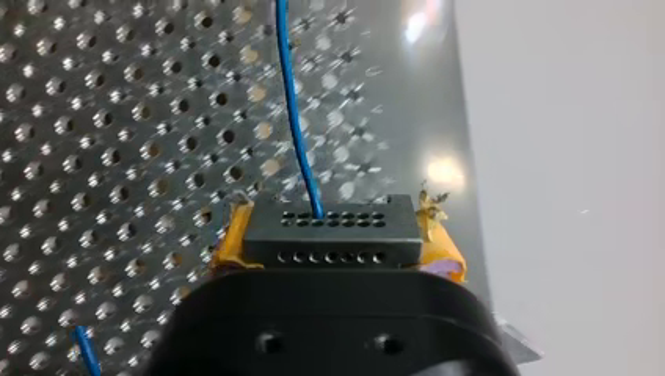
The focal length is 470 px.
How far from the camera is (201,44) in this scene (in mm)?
247

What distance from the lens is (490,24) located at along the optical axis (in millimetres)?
264

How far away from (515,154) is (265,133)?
145mm

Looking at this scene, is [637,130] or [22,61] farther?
[637,130]

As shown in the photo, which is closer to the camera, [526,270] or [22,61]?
[22,61]

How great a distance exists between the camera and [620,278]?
29.1 cm

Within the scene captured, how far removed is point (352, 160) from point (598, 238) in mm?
160

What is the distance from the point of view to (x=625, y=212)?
285mm

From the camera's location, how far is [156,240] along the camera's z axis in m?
0.256

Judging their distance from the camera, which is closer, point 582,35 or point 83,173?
point 83,173

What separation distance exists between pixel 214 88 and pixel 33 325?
0.530 ft

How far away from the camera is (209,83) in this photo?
9.83 inches

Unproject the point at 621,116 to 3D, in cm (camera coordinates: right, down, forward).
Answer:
(17.1, -4.5, 27.7)

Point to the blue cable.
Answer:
(294,101)

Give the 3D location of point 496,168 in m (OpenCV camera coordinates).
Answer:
(0.097, -0.015, 0.277)

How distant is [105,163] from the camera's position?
0.250 metres

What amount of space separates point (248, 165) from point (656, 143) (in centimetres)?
24.1

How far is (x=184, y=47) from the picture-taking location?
248mm

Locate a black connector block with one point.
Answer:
(330, 235)
